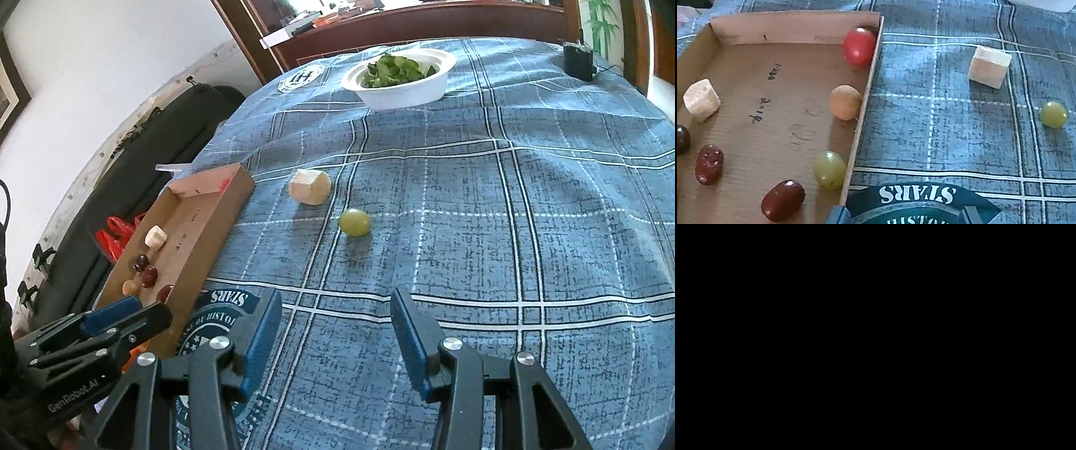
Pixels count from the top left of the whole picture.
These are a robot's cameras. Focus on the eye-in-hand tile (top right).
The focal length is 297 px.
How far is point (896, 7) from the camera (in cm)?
29.6
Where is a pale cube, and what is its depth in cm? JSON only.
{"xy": [988, 66], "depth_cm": 22.8}
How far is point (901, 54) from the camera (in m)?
0.27
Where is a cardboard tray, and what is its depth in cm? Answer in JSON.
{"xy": [730, 32], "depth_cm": 26.6}
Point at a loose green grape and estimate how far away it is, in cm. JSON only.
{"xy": [1053, 113], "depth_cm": 21.2}
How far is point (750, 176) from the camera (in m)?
0.19
